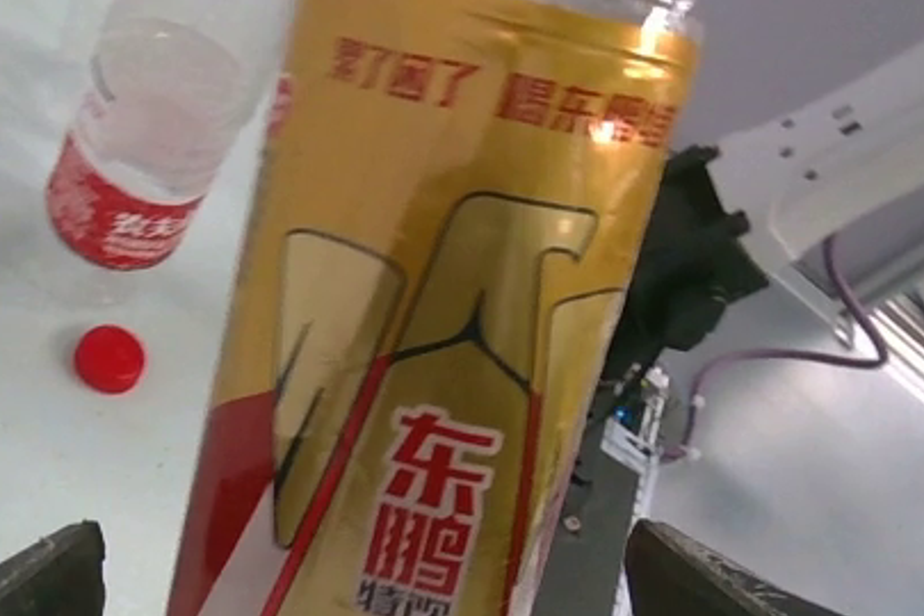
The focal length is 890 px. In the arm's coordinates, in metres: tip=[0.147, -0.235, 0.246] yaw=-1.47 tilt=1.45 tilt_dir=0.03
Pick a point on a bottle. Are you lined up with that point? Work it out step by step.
Bottle: at (487, 76)
Spot straight below the gripper: (364, 536)
Error right in the image ≈ -0.017 m (as if seen from straight overhead; perspective puts the point's pixel right of the landing spot)
Error up in the image ≈ 0.031 m
Image right, in the arm's axes = (cos(yaw), sin(yaw)) = (cos(-1.47), sin(-1.47)) = (0.101, -0.995)
Image up, in the arm's axes = (-sin(yaw), cos(yaw)) = (0.995, 0.101)
Move = error right * image right + error up * image up = -0.017 * (0.101, -0.995) + 0.031 * (0.995, 0.101) = (0.029, 0.020) m
Target = tip + move = (0.147, -0.235) + (0.029, 0.020) = (0.176, -0.215) m
Length of the move = sqrt(0.029^2 + 0.020^2) = 0.035 m
Lined up (within 0.02 m)? 0.035 >= 0.02, so no
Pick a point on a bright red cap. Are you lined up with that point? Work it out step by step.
Bright red cap: at (110, 354)
Spot straight below the gripper: (364, 536)
Error right in the image ≈ -0.014 m
Error up in the image ≈ 0.184 m
Image right, in the arm's axes = (cos(yaw), sin(yaw)) = (cos(-1.47), sin(-1.47)) = (0.101, -0.995)
Image up, in the arm's axes = (-sin(yaw), cos(yaw)) = (0.995, 0.101)
Move = error right * image right + error up * image up = -0.014 * (0.101, -0.995) + 0.184 * (0.995, 0.101) = (0.182, 0.033) m
Target = tip + move = (0.147, -0.235) + (0.182, 0.033) = (0.329, -0.202) m
Length of the move = sqrt(0.182^2 + 0.033^2) = 0.185 m
Lined up (within 0.02 m)? 0.185 >= 0.02, so no
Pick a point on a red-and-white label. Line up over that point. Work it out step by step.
Red-and-white label: at (110, 229)
Spot straight below the gripper: (364, 536)
Error right in the image ≈ -0.031 m
Error up in the image ≈ 0.206 m
Image right, in the arm's axes = (cos(yaw), sin(yaw)) = (cos(-1.47), sin(-1.47)) = (0.101, -0.995)
Image up, in the arm's axes = (-sin(yaw), cos(yaw)) = (0.995, 0.101)
Move = error right * image right + error up * image up = -0.031 * (0.101, -0.995) + 0.206 * (0.995, 0.101) = (0.202, 0.052) m
Target = tip + move = (0.147, -0.235) + (0.202, 0.052) = (0.349, -0.183) m
Length of the move = sqrt(0.202^2 + 0.052^2) = 0.209 m
Lined up to begin with (within 0.02 m)? 0.209 >= 0.02, so no
